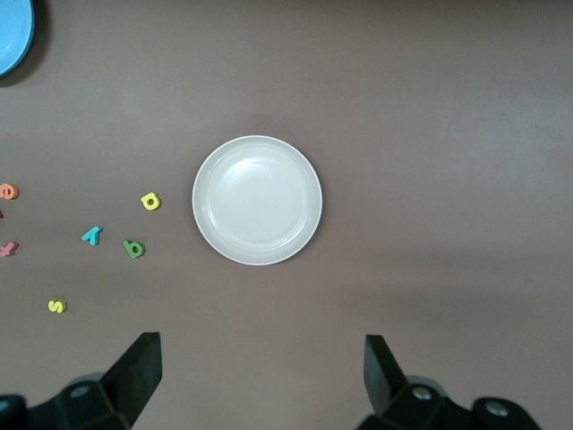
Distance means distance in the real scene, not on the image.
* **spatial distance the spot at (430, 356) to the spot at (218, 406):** 15 in
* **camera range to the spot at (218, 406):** 24 in
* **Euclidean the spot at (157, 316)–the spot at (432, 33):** 25 in
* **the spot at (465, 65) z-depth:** 20 in
